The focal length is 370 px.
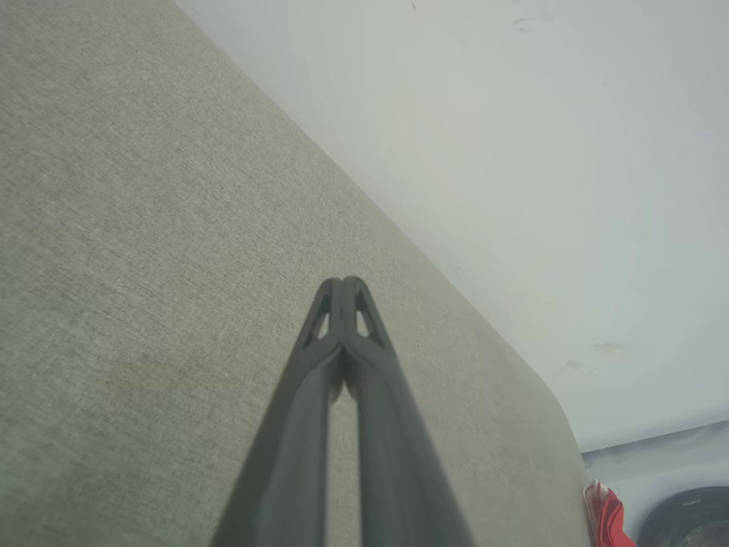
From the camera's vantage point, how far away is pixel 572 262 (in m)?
0.719

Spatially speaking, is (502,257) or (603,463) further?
(603,463)

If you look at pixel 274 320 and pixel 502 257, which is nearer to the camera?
pixel 274 320

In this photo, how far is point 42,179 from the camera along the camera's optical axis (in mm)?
166

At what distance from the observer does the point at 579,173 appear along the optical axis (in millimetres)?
599

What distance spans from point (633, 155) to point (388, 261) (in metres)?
0.469

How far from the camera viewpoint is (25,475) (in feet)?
0.405

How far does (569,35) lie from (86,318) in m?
0.605

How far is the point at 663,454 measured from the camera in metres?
1.072

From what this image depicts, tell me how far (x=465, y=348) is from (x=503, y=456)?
0.116 metres

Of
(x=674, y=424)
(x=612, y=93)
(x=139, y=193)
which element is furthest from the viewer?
(x=674, y=424)

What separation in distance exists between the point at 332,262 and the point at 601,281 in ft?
2.170

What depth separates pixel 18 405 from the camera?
0.421ft

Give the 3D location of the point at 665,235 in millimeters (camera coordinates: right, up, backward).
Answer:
(543, 69, -662)

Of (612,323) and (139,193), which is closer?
(139,193)

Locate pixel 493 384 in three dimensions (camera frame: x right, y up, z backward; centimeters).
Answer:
(15.4, -13.2, -44.8)

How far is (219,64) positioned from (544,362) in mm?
922

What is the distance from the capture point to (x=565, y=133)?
560 mm

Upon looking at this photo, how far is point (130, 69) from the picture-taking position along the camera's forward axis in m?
0.243

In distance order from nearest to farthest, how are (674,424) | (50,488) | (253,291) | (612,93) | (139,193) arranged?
(50,488), (139,193), (253,291), (612,93), (674,424)

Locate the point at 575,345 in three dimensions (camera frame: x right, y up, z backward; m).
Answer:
(0.492, -0.167, -0.875)

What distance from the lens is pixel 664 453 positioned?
3.512ft

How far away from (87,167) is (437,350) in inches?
12.50
